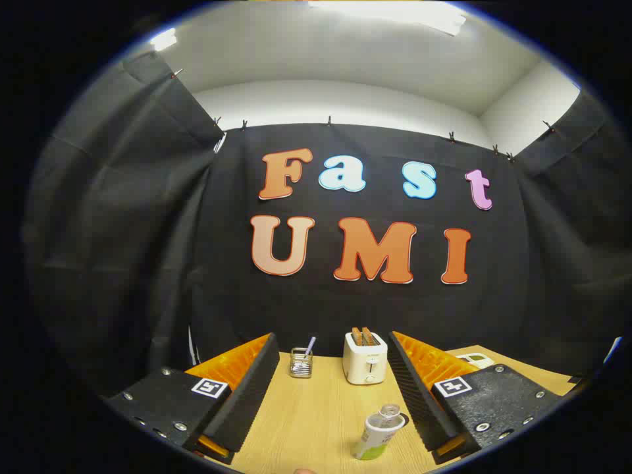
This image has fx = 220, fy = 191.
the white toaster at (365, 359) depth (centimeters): 52
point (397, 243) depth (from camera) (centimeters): 91
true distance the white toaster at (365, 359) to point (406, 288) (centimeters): 45
